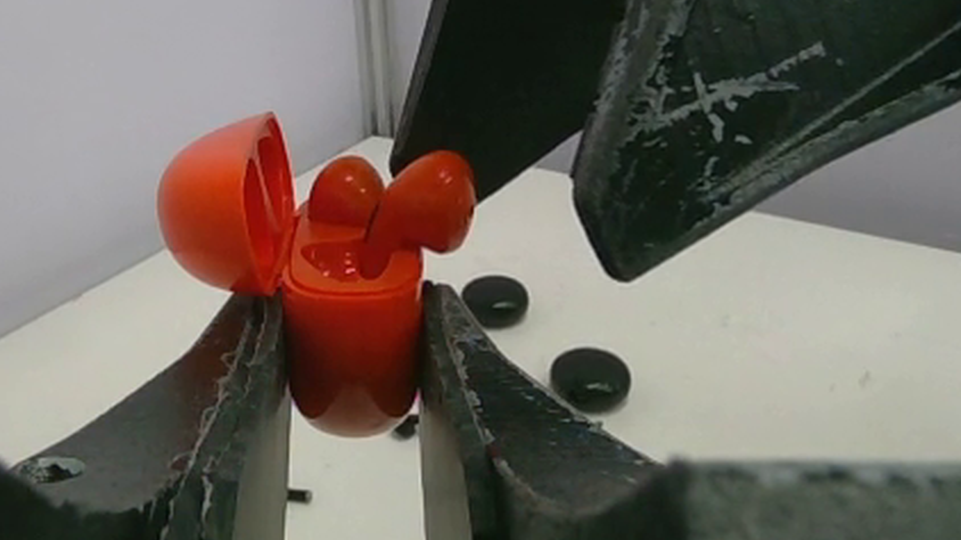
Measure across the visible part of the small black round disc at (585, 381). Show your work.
Actual size ≈ 4.6 cm
Endpoints: (552, 381), (629, 381)
Size in pixels = 629 - 552 = 77 px
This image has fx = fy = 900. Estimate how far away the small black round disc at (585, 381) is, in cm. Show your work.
Depth = focal length × actual size / size in pixels = 900 × 4.6 / 77 = 53.8 cm
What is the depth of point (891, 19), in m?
0.106
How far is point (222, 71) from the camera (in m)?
0.831
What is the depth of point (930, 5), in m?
0.108
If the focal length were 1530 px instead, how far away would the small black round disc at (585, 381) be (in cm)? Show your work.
Depth = focal length × actual size / size in pixels = 1530 × 4.6 / 77 = 91.4 cm
